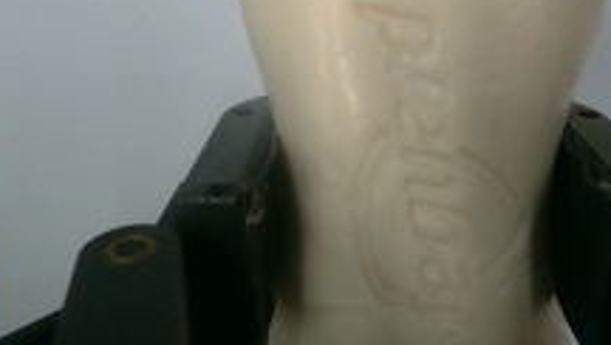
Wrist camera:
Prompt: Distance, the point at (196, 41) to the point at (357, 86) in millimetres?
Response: 198 mm.

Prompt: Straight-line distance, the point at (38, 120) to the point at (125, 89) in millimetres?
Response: 39 mm.

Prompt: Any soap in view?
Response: Yes.

